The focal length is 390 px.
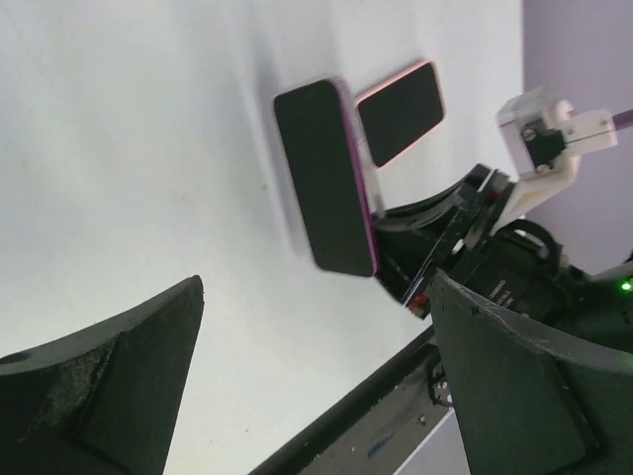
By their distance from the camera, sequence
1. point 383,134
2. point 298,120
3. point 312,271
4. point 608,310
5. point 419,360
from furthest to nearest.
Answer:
point 419,360
point 383,134
point 312,271
point 298,120
point 608,310

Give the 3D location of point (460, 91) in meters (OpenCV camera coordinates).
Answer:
(0.183, -0.194, 0.501)

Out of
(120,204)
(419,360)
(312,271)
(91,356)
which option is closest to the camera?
(91,356)

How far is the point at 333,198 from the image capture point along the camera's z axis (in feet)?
0.943

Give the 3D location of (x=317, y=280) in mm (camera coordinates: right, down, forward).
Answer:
(-2, 39, 378)

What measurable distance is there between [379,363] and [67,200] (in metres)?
0.365

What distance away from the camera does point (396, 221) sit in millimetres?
281

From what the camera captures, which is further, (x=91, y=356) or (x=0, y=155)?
(x=0, y=155)

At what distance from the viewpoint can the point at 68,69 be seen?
223mm

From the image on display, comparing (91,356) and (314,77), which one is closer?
(91,356)

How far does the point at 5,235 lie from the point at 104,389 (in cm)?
18.7

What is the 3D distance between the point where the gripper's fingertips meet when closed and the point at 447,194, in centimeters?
15.9

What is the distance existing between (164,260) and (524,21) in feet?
2.322

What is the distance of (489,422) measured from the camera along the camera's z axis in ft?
0.320

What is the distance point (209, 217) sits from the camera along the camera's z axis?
29.4cm

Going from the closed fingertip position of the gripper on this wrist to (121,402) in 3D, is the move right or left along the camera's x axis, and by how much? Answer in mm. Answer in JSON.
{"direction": "left", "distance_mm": 45}

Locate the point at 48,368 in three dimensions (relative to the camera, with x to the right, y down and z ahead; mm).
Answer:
(-48, 23, 68)

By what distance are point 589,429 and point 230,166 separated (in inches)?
10.95

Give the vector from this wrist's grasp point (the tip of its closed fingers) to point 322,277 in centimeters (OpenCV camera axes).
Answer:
(0.5, 1.9, 23.3)

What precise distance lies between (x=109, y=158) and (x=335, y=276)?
230mm

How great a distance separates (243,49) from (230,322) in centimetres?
21.5

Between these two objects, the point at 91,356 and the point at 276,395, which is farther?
the point at 276,395

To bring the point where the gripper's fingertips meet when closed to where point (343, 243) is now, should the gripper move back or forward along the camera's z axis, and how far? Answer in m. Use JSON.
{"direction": "forward", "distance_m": 0.153}

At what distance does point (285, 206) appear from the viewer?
1.115 ft

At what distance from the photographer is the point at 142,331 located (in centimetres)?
10.0

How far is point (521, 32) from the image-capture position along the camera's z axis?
1.959 ft

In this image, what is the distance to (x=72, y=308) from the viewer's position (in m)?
0.240
